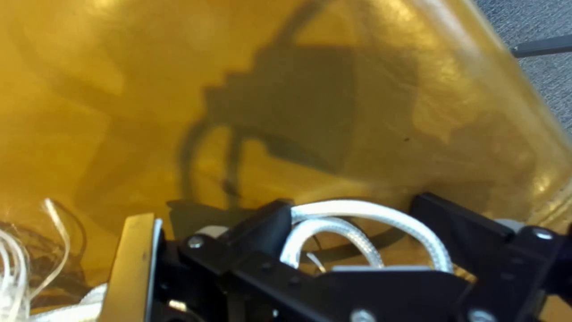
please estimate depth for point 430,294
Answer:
About 0.080 metres
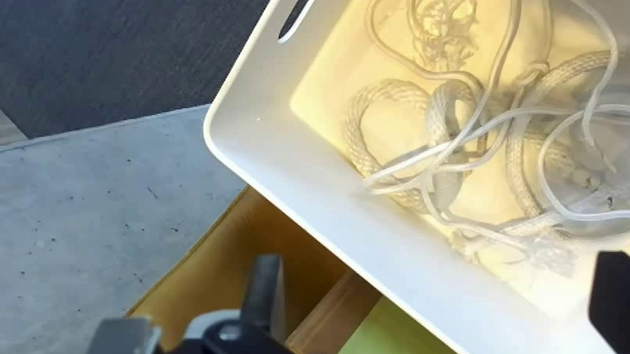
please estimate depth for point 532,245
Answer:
About 0.550 metres
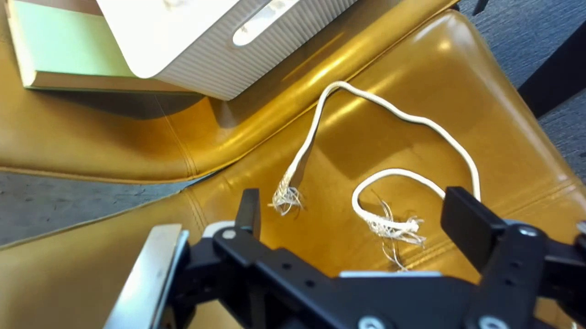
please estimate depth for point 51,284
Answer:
About 0.283 metres
